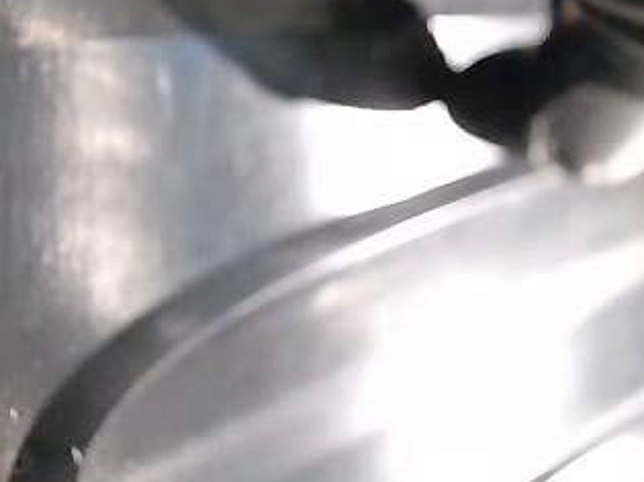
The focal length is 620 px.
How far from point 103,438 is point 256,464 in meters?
0.031

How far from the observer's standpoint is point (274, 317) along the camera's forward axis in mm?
112

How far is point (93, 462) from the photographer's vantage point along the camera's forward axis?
0.099 metres

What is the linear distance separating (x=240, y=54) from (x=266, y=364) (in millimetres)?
55

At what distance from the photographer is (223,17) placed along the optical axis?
0.095 metres

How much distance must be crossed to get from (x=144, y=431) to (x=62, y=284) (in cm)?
2.9

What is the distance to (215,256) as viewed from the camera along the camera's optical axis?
0.103 metres

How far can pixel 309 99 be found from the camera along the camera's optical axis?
105mm

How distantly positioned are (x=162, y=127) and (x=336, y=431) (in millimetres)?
71

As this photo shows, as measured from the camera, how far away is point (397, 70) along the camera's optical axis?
113 mm

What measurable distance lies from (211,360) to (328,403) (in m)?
0.028

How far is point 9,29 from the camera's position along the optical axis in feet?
0.240

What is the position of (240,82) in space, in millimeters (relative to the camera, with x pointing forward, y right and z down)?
(98, -13, -26)

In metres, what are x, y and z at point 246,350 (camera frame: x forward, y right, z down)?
(0.111, -0.013, 0.019)

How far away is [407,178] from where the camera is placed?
0.120m

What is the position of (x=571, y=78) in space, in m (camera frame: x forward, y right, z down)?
(0.096, 0.037, -0.025)

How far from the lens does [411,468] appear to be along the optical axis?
0.143 m
